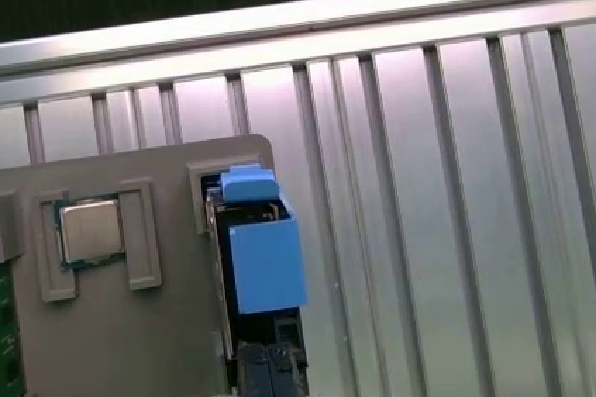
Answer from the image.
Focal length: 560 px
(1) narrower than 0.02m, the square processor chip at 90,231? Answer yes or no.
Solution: no
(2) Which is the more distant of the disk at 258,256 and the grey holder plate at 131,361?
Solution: the grey holder plate
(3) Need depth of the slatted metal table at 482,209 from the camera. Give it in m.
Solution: 0.329m
